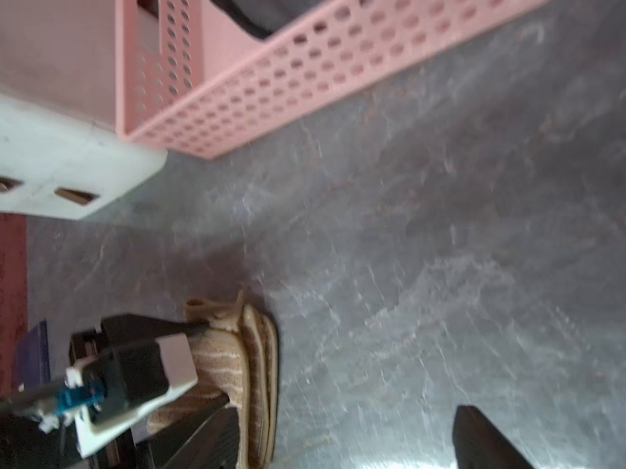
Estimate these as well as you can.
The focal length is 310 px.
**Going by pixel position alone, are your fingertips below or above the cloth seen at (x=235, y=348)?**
Below.

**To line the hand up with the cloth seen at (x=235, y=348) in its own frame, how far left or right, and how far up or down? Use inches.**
Left 3.8 in / down 4.1 in.

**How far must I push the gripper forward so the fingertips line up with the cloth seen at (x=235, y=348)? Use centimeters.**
14.4 cm.

